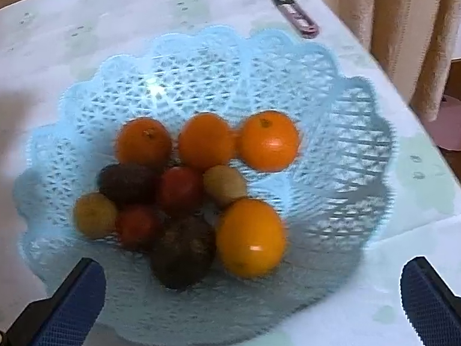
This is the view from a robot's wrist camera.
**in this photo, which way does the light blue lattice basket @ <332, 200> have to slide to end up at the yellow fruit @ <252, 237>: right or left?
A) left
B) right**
A)

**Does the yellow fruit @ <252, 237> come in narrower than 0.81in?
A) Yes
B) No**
B)

